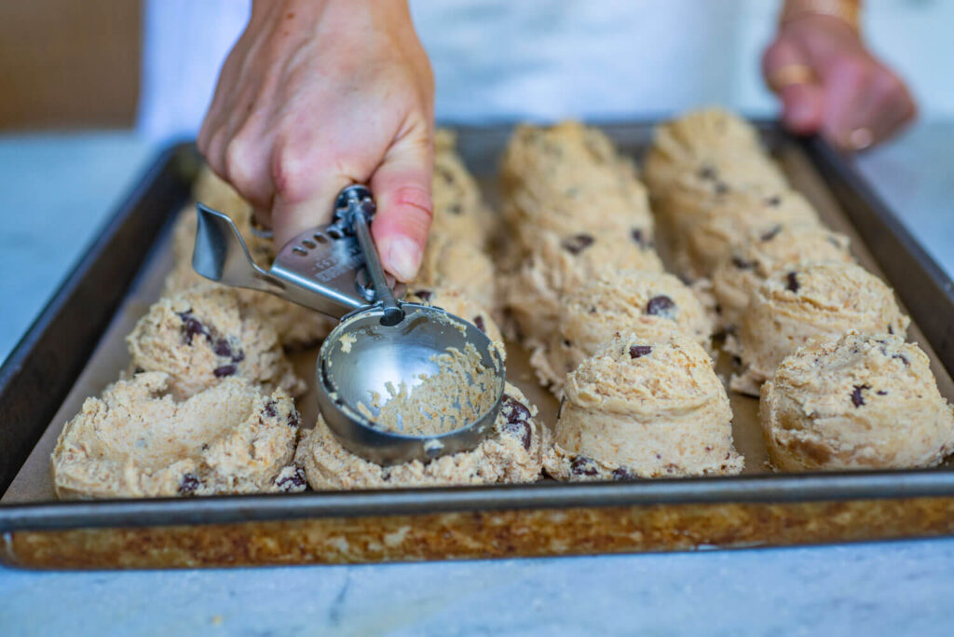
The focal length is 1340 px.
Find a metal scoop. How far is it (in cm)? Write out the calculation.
Pixel: (361, 328)
Endpoints: (198, 205), (479, 443)
Apparent size = √((479 − 198)² + (443 − 205)²) = 368 px
Real size ≈ 12.2 cm
Distance = focal length × real size / apparent size = 1340 × 12.2 / 368 = 44.4 cm
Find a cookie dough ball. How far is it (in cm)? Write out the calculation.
Pixel: (445, 470)
Endpoints: (306, 472), (549, 443)
Apparent size = √((549 − 306)² + (472 − 443)²) = 245 px
Real size ≈ 7.8 cm
Distance = focal length × real size / apparent size = 1340 × 7.8 / 245 = 42.7 cm
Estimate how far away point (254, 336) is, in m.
0.498
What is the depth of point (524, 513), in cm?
39.6
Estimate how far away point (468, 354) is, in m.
0.444
